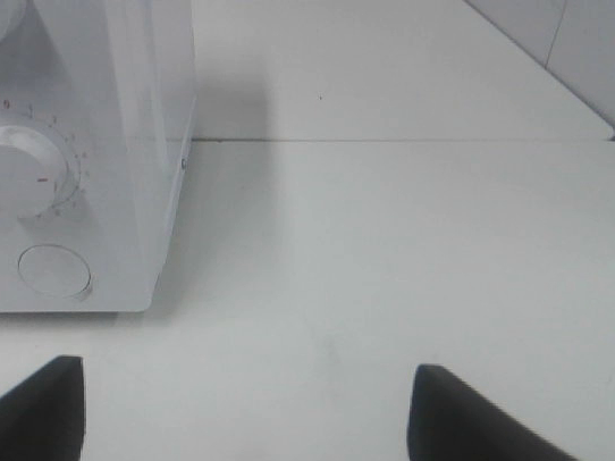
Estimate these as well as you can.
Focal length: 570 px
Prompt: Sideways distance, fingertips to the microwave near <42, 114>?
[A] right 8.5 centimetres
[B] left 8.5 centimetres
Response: [B]

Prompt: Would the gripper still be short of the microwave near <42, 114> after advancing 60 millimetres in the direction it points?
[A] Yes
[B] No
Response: [A]

